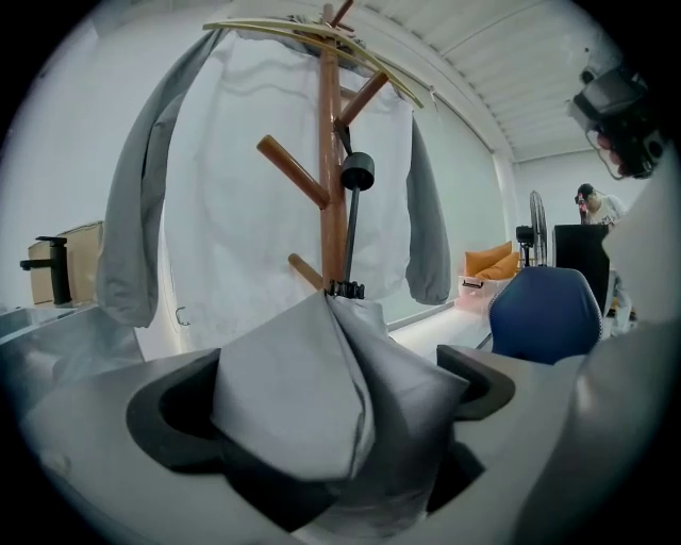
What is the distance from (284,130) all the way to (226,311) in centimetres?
24.9

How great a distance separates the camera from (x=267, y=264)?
0.678 ft

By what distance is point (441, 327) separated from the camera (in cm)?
95.2

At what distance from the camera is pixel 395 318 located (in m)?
0.849

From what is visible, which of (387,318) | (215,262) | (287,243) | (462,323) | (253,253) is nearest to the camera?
(215,262)

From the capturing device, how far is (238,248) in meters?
0.170

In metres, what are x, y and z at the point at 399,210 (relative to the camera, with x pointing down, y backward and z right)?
(-0.107, -0.259, 0.101)

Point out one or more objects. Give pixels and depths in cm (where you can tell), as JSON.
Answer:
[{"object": "wooden coat rack", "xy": [331, 192], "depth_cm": 17.3}, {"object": "folded grey umbrella", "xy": [318, 394]}, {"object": "round black handle", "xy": [358, 170], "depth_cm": 15.3}]

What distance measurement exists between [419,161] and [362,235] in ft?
0.752

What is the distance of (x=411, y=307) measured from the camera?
89.0cm

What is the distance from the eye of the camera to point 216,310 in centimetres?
13.9

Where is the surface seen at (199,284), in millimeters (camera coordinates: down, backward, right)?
(12, -127, -139)

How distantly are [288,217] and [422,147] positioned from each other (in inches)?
12.79

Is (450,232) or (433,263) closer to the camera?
(433,263)

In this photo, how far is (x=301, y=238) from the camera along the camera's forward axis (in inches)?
9.50

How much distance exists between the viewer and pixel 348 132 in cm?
17.0

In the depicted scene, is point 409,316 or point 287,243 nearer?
point 287,243

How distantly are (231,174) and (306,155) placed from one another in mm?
105
